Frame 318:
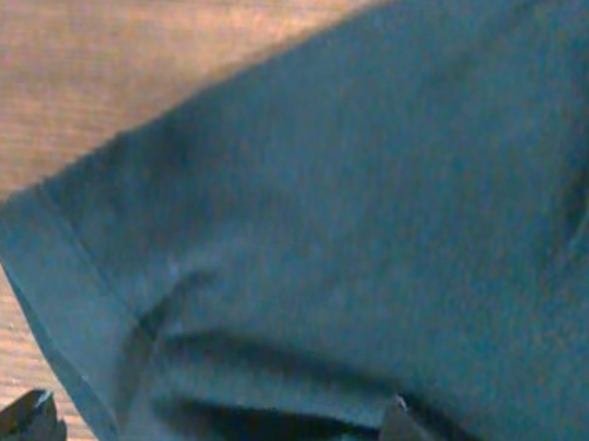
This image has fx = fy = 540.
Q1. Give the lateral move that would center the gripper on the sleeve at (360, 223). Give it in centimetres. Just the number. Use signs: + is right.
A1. 4.2

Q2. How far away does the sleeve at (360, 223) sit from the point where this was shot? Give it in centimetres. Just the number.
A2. 16.3

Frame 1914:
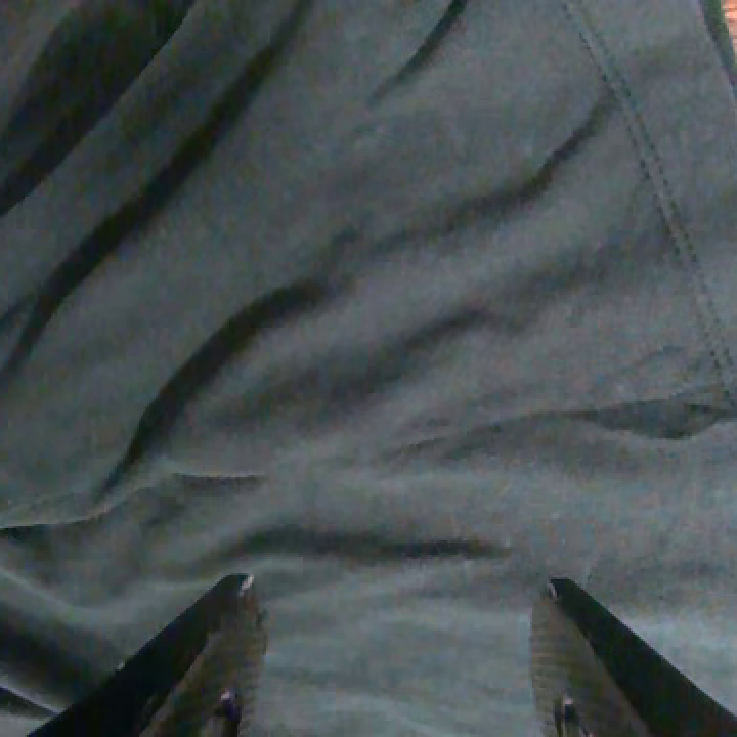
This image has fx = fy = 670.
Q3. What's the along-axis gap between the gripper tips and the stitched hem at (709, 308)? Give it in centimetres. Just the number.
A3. 8.8

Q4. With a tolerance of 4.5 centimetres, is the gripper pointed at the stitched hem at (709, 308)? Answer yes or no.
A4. No.

